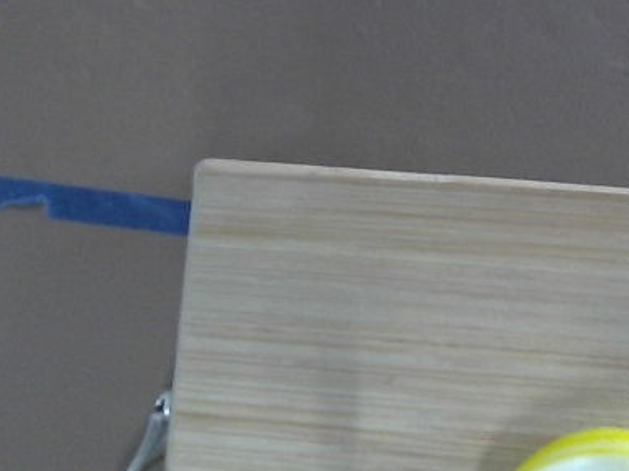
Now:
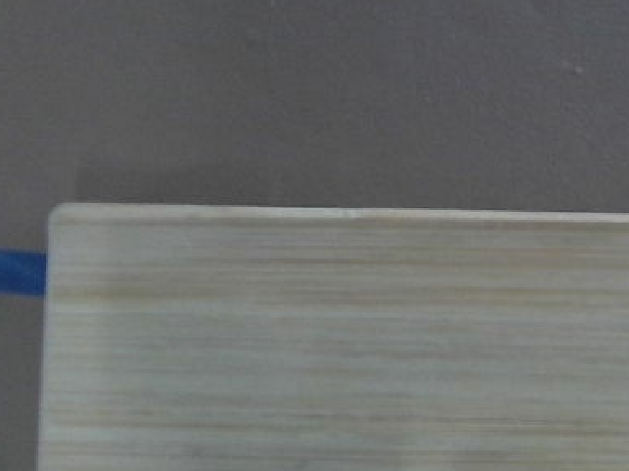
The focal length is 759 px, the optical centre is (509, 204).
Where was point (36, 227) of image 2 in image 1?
[175, 177]
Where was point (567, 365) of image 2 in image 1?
[610, 311]
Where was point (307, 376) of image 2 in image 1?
[398, 308]
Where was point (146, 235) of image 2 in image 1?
[274, 186]
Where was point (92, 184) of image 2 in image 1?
[223, 145]
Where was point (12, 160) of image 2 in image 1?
[158, 121]
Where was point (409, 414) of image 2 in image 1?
[479, 343]
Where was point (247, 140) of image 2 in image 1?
[351, 115]
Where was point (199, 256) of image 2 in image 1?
[315, 206]
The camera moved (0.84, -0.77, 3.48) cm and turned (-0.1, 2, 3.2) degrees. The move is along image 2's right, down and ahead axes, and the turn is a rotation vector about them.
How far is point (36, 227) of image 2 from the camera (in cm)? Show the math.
In image 1: (175, 177)
Lens distortion: small
With the camera's turn undone = (175, 177) rotated by (0.1, -2, -3.2) degrees = (142, 195)
Disparity in x = 142 − 36 = 106 px
Pixels from centre = 142 − 509 = -367 px
Depth = (focal length × move right − pixels from centre × move ahead) / disparity = (759 × 0.84 − (-367) × 3.48) / 106 = (637.56 − (-1277.16)) / 106 = 1914.72 / 106 = 18.1 cm
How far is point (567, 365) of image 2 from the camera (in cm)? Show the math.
In image 1: (610, 311)
Lens distortion: small
With the camera's turn undone = (610, 311) rotated by (0.1, -2, -3.2) degrees = (589, 304)
Disparity in y = 304 − 365 = -61 px
Pixels from centre = 304 − 204 = 100 px
Depth = (focal length × move down − pixels from centre × move ahead) / disparity = (759 × (-0.77) − 100 × 3.48) / (-61) = (-584.43 − 348) / (-61) = -932.43 / (-61) = 15.3 cm
